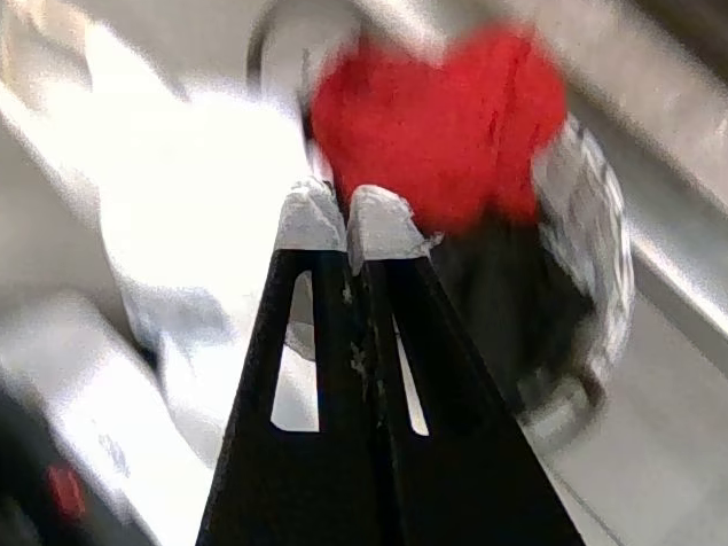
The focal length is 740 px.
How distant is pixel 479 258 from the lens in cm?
64.2

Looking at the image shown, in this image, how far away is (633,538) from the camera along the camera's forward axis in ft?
2.922

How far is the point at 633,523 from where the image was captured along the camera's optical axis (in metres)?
0.895

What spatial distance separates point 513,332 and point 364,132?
0.206 m

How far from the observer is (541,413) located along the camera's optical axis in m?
0.593

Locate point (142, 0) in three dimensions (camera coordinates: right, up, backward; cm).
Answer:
(-32.6, 40.0, -103.6)

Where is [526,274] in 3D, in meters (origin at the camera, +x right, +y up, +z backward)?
(0.132, 0.000, -0.636)

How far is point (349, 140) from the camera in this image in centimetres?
64.4

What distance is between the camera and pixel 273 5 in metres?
1.040

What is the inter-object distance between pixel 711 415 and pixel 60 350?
2.424 feet

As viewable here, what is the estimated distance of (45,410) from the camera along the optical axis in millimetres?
682

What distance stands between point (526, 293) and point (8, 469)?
498mm

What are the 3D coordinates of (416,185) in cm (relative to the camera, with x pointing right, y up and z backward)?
(4.1, 7.3, -61.6)

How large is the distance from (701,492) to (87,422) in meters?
0.687

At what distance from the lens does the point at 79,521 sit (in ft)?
2.163

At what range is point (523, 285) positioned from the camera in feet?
2.071

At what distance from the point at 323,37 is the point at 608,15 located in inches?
16.44

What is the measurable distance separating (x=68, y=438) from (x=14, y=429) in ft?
0.190
